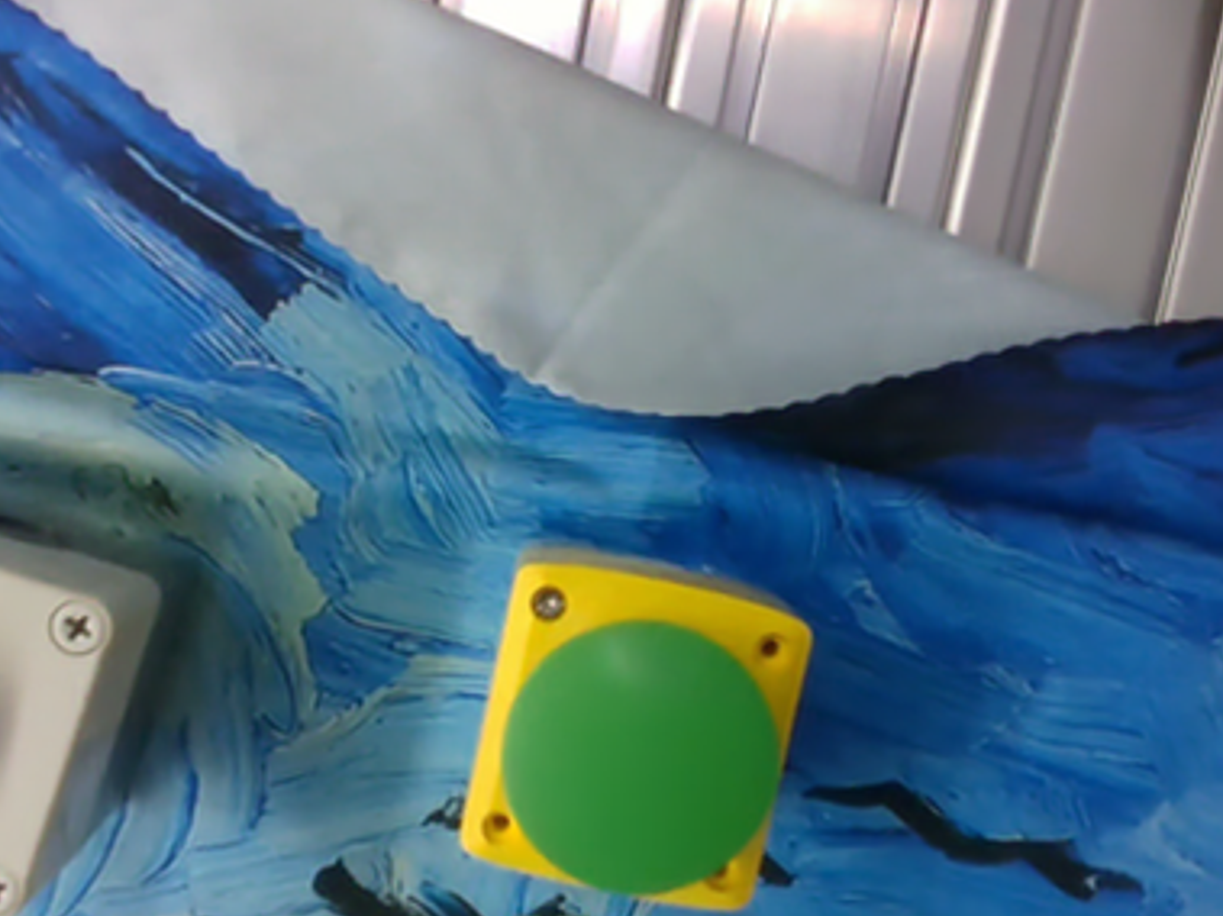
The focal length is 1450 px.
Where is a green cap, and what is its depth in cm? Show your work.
Position in the image: (643, 746)
Endpoints: (505, 757), (779, 757)
Size in pixels = 779 − 505 = 274 px
Real size ≈ 5.9 cm
Distance = focal length × real size ÷ size in pixels = 1450 × 5.9 ÷ 274 = 31.2 cm
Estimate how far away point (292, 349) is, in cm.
38.5
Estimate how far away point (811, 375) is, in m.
0.38
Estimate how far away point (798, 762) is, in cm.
40.3
